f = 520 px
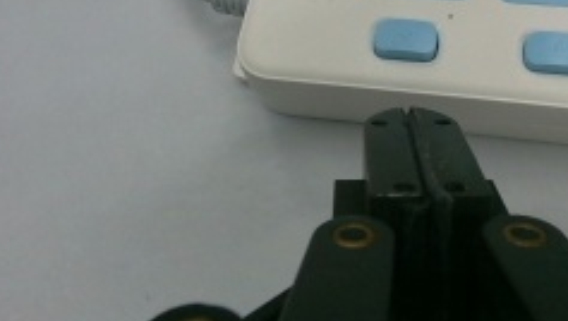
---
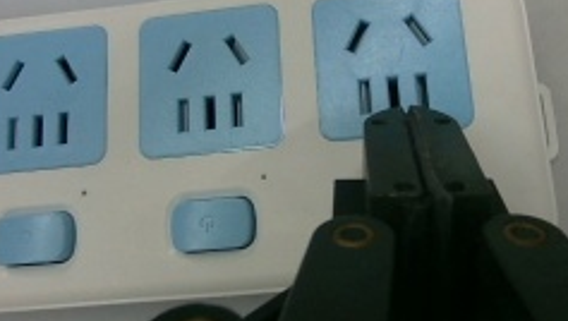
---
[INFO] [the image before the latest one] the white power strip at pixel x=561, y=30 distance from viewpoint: 0.134 m
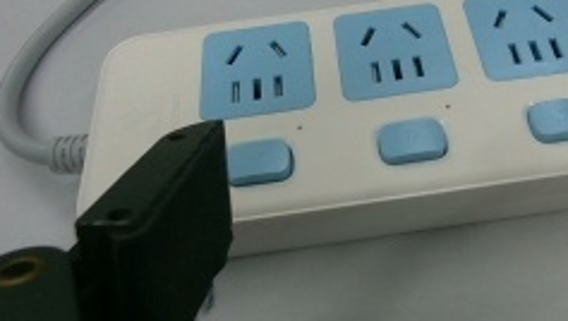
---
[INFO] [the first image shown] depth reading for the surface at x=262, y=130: 0.180 m
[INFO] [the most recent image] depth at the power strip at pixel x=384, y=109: 0.146 m
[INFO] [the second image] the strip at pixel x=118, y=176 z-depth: 0.127 m
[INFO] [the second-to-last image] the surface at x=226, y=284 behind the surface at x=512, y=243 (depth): 0.052 m
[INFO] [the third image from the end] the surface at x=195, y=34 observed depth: 0.199 m
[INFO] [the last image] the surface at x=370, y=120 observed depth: 0.145 m
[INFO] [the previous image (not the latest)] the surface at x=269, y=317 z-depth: 0.068 m
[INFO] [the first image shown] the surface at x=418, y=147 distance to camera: 0.096 m
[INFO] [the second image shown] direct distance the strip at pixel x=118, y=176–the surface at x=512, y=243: 0.091 m
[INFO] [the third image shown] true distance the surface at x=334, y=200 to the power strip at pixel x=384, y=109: 0.031 m
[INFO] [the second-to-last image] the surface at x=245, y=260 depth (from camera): 0.118 m
